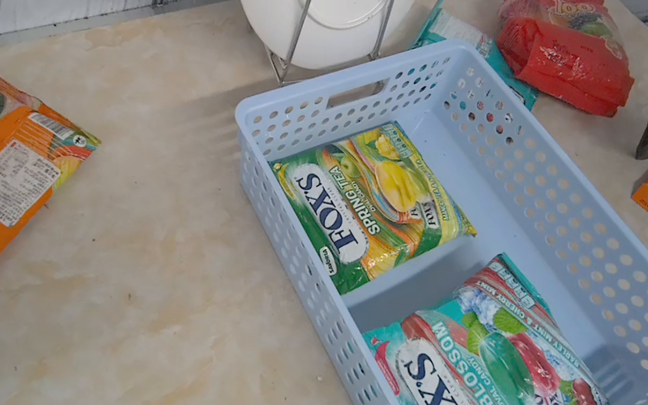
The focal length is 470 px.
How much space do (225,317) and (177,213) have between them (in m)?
0.09

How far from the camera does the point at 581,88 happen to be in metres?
0.55

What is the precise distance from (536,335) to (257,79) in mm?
326

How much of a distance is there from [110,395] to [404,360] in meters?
0.20

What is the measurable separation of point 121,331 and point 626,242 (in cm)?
39.5

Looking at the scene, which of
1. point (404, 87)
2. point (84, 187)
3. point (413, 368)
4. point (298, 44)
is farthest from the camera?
point (404, 87)

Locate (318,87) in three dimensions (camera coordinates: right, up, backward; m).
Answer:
(-0.006, 0.088, -0.385)

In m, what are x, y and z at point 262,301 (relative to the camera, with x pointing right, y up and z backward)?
(-0.050, -0.074, -0.370)

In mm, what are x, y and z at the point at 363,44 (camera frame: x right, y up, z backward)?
(36, 143, -457)

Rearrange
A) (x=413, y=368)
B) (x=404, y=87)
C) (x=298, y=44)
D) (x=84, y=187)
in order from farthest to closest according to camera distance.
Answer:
(x=404, y=87) → (x=298, y=44) → (x=84, y=187) → (x=413, y=368)

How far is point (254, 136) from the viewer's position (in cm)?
37.9

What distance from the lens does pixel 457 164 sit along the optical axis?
1.609 feet

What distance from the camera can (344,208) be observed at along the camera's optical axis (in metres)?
0.40

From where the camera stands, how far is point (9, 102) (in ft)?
1.19

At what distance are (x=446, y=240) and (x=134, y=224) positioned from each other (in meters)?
0.27

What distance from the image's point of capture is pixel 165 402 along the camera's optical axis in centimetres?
31.7

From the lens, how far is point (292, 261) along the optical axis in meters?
0.36

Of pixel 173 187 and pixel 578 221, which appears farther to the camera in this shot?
pixel 578 221

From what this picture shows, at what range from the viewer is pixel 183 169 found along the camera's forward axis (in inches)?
15.93

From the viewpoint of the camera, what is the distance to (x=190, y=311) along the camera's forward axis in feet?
1.15

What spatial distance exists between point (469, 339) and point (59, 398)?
0.29 m

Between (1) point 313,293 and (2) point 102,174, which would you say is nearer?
(1) point 313,293

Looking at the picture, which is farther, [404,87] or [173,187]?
[404,87]
